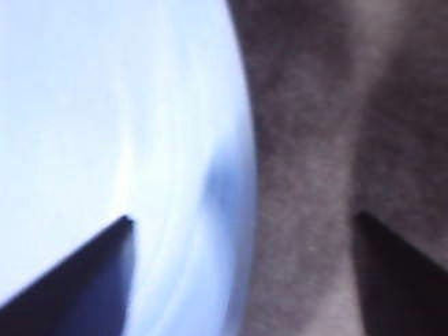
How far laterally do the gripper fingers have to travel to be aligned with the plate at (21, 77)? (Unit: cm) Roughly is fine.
left: 5 centimeters
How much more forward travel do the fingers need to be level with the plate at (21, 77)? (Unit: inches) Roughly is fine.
1 inch
